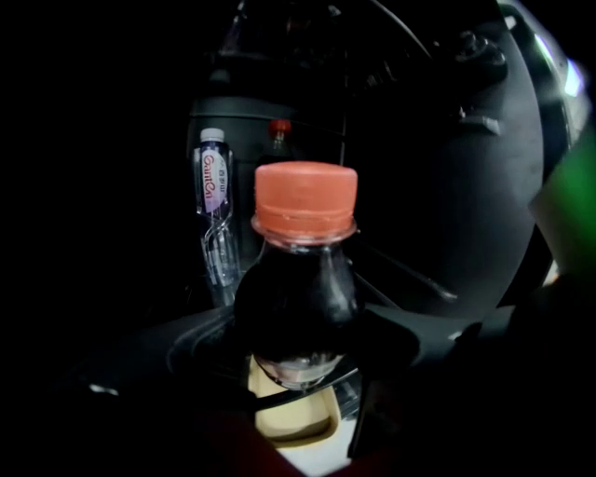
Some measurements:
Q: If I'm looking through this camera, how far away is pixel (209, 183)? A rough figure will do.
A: ~6 inches
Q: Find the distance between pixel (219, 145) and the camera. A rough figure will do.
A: ~6 inches
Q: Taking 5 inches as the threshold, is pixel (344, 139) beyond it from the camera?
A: yes
